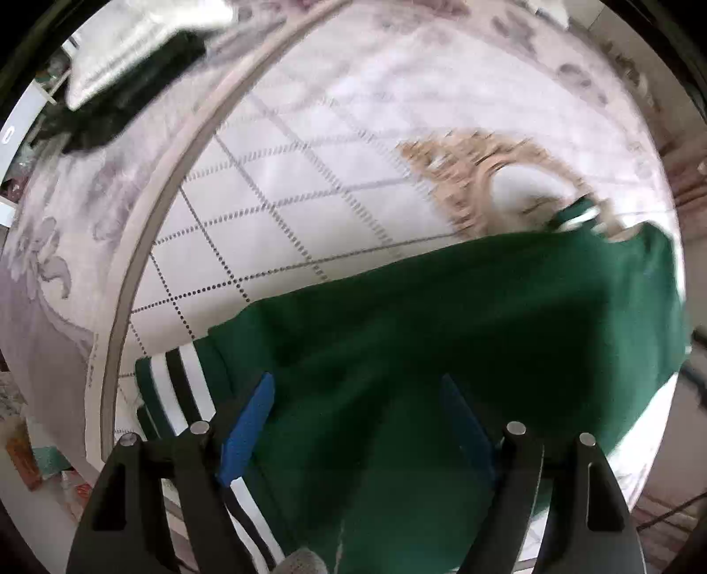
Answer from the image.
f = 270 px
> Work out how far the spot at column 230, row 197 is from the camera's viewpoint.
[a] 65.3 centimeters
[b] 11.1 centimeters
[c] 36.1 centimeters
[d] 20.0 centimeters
[d]
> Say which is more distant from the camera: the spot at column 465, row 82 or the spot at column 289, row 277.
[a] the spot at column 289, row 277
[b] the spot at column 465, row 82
[b]
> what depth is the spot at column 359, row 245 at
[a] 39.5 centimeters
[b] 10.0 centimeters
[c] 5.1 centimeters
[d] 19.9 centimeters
[d]
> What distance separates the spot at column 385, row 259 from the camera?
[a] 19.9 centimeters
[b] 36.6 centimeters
[a]
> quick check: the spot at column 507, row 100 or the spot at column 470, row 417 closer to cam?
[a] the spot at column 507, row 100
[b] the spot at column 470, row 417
[b]
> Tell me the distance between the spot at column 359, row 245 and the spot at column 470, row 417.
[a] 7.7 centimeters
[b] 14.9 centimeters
[b]
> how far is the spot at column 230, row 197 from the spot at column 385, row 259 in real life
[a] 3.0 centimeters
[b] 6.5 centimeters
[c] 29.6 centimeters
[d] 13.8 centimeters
[d]
